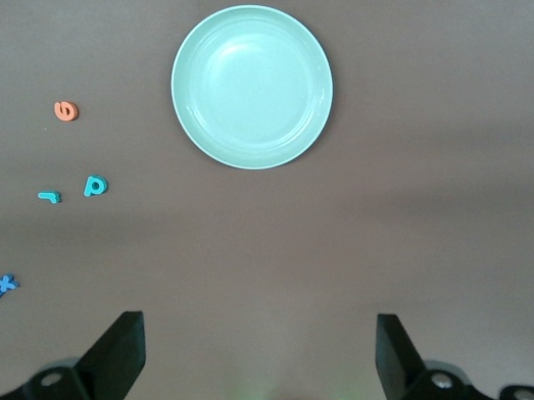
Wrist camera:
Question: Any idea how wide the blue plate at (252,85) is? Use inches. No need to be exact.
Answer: 8 in.

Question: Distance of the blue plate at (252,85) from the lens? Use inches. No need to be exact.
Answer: 20 in.

